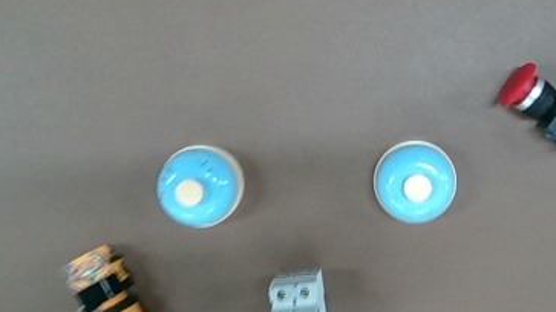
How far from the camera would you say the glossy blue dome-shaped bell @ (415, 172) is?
42.9 centimeters.
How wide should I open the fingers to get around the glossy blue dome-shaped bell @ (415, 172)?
6.0 centimeters.
